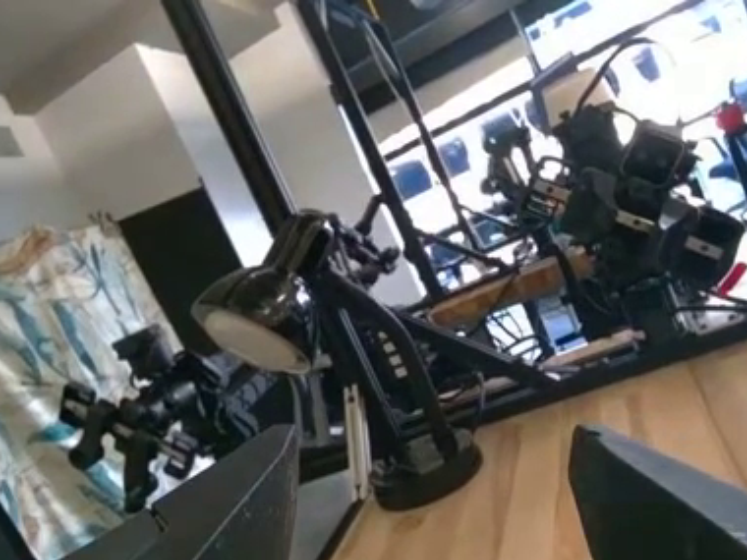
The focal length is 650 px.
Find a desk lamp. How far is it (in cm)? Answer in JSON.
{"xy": [280, 303], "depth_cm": 62.9}
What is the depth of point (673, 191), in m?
0.569
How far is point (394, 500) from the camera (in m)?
0.682
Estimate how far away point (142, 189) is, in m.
3.749
